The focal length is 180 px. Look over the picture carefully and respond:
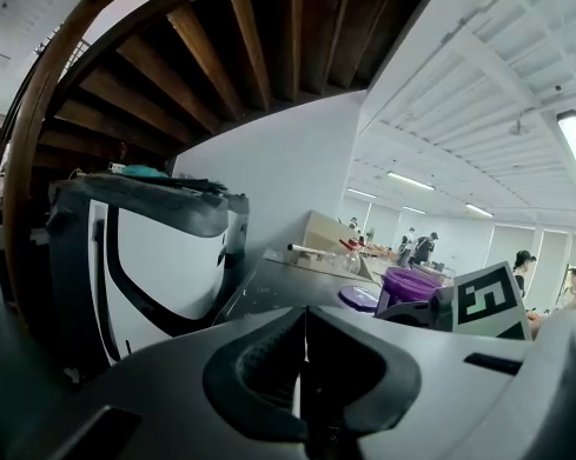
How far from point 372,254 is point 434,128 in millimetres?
3983

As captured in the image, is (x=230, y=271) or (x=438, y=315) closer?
(x=438, y=315)

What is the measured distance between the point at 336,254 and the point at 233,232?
28.16 inches

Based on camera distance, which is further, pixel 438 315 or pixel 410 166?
pixel 410 166

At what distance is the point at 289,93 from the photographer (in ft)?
4.368

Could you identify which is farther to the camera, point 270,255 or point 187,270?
point 270,255

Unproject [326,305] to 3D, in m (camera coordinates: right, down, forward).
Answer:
(0.116, 0.232, 0.516)

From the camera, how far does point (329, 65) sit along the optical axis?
103.3cm

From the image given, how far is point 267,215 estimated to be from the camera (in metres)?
1.720

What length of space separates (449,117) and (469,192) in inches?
112.88

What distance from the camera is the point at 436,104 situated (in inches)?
51.42

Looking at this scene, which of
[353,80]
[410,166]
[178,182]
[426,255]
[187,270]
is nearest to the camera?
[187,270]

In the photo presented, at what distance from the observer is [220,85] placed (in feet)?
3.216

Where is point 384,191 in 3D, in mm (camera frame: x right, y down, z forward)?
(2584, -1039, 4311)

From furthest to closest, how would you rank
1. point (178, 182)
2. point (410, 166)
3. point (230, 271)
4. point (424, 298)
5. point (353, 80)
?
point (410, 166)
point (353, 80)
point (230, 271)
point (178, 182)
point (424, 298)

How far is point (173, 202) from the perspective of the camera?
1.540ft

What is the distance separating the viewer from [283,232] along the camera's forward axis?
1.752m

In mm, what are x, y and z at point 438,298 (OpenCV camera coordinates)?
(152, 72, 141)

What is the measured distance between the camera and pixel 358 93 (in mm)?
1494

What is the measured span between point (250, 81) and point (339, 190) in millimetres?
1233

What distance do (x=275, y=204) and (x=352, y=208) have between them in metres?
3.960

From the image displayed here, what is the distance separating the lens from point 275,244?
1771mm

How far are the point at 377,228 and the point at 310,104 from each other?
4408mm
